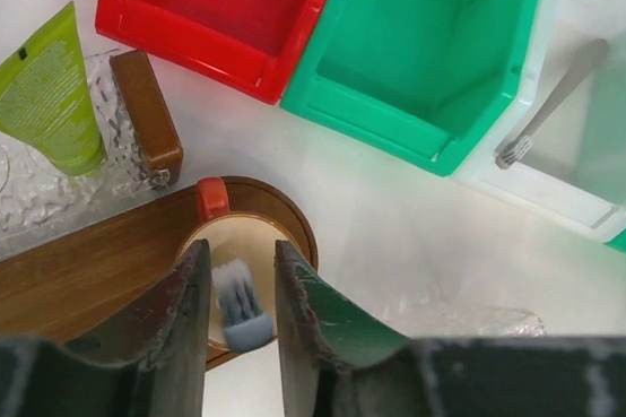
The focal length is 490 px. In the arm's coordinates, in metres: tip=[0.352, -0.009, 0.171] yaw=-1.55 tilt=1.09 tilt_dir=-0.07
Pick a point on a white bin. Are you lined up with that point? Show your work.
White bin: at (609, 159)
Where the gripper would land if lowered straight down: (200, 273)
Error right in the image ≈ 0.281 m
Error up in the image ≈ 0.076 m
Image right, in the arm's axes = (cos(yaw), sin(yaw)) = (cos(-1.55), sin(-1.55)) = (0.021, -1.000)
Image up, in the arm's axes = (-sin(yaw), cos(yaw)) = (1.000, 0.021)
Move = error right × image right + error up × image up = 0.281 × (0.021, -1.000) + 0.076 × (1.000, 0.021) = (0.082, -0.279) m
Target = tip + move = (0.352, -0.009) + (0.082, -0.279) = (0.434, -0.288) m
Distance to move = √(0.082² + (-0.279)²) = 0.291 m
Lined up (within 0.02 m)? 0.291 ≥ 0.02, so no
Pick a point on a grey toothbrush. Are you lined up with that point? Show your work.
Grey toothbrush: at (589, 55)
Where the gripper would land if lowered straight down: (200, 273)
Error right in the image ≈ 0.294 m
Error up in the image ≈ 0.164 m
Image right, in the arm's axes = (cos(yaw), sin(yaw)) = (cos(-1.55), sin(-1.55)) = (0.021, -1.000)
Image up, in the arm's axes = (-sin(yaw), cos(yaw)) = (1.000, 0.021)
Move = error right × image right + error up × image up = 0.294 × (0.021, -1.000) + 0.164 × (1.000, 0.021) = (0.170, -0.291) m
Target = tip + move = (0.352, -0.009) + (0.170, -0.291) = (0.522, -0.300) m
Distance to move = √(0.170² + (-0.291)²) = 0.337 m
Lined up (within 0.02 m)? 0.337 ≥ 0.02, so no
